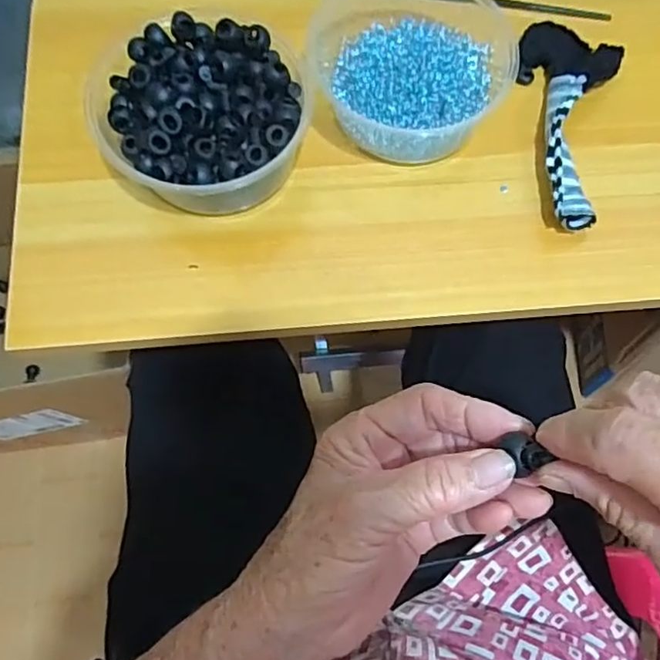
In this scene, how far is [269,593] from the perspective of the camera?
0.22 metres

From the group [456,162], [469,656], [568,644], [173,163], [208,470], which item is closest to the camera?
[469,656]

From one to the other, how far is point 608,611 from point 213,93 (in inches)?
17.80

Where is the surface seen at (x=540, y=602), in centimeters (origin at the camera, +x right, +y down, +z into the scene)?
(14.7, 19.1, 38.1)

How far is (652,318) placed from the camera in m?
0.67

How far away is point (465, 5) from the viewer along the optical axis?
466mm

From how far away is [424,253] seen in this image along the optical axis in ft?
1.41

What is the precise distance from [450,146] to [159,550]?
39.3cm

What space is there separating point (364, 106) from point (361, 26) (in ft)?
0.22

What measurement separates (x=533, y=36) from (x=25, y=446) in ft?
2.68

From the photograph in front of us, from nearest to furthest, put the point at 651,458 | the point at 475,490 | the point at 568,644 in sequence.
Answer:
1. the point at 651,458
2. the point at 475,490
3. the point at 568,644

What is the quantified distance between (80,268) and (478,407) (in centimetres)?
31.8

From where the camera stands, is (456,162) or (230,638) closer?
(230,638)

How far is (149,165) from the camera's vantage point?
41.8 centimetres

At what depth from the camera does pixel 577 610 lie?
0.38 metres

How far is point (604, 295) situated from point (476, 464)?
0.843ft

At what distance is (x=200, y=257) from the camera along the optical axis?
0.44 meters

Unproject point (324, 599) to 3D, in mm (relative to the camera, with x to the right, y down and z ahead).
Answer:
(-2, 101, 213)

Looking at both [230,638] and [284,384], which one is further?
[284,384]

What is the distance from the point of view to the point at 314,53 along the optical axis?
0.48 metres

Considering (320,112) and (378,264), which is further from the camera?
(320,112)

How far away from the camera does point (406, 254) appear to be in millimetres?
433

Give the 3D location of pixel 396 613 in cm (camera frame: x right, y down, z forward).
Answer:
(4.0, 17.2, 33.8)
